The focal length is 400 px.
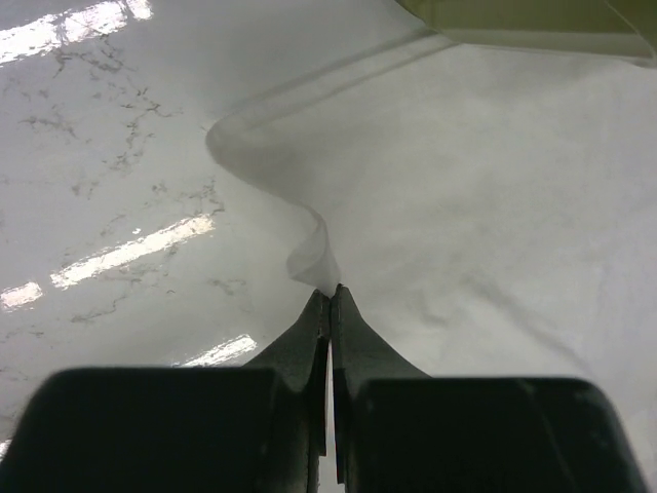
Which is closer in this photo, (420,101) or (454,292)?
(420,101)

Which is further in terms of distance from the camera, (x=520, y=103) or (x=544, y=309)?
(x=544, y=309)

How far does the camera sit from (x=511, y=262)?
0.974 ft

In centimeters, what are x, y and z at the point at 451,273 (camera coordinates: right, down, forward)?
(8.2, 1.8, 28.1)

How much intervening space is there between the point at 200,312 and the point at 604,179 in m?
0.30

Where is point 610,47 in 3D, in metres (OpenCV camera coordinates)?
(0.082, -0.060, 0.118)

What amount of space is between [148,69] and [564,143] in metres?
0.25

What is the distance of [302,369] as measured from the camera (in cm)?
7.7

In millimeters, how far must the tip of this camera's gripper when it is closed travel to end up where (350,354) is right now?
64

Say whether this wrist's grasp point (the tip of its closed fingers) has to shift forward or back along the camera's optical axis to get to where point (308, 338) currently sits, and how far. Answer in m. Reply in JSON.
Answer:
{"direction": "back", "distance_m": 0.054}

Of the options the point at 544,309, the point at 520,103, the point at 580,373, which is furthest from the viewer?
the point at 580,373

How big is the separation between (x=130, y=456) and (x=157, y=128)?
0.590 feet

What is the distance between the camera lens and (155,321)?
0.726 feet

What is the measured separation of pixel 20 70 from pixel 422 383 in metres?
0.20

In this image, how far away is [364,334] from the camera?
9.8 cm

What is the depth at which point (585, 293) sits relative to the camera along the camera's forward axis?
345 millimetres

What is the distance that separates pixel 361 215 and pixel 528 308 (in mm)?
181

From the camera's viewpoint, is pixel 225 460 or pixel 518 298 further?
pixel 518 298

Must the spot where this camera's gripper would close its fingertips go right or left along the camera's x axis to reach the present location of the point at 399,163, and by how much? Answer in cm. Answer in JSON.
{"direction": "right", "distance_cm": 3.9}

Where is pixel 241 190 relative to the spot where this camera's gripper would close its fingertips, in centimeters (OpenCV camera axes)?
(-4.6, -4.8, 5.8)

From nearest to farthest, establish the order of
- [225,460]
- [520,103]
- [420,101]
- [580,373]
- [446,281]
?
[225,460], [420,101], [520,103], [446,281], [580,373]

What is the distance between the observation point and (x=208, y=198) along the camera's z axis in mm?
203

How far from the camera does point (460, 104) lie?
229 millimetres

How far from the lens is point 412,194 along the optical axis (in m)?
0.24

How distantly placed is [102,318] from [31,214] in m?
0.06

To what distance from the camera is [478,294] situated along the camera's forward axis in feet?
0.98

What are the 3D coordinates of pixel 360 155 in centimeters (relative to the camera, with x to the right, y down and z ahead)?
(1.5, -5.1, 22.2)
